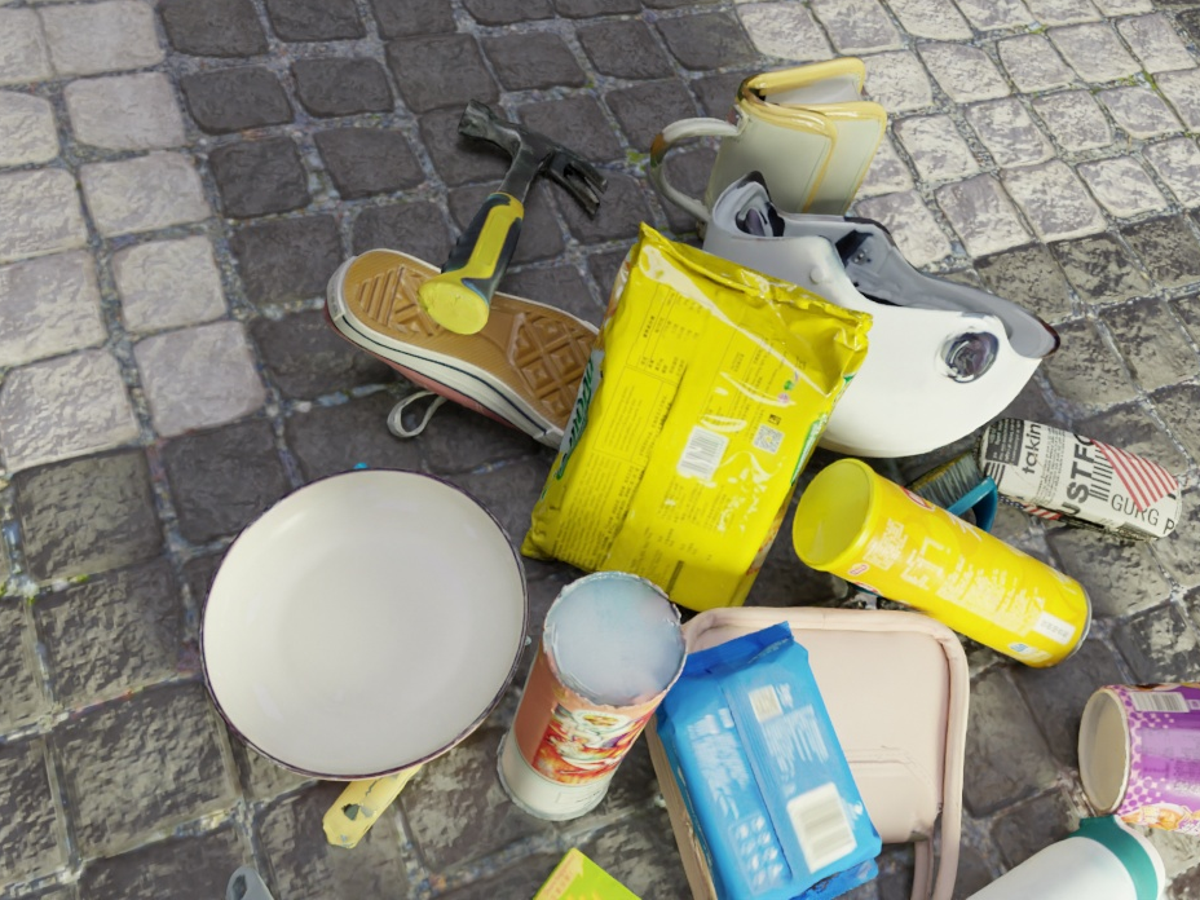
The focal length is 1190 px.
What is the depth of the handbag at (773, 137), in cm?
91.1
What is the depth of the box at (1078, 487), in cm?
89.5
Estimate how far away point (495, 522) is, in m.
0.758
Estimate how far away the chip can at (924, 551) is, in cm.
77.1
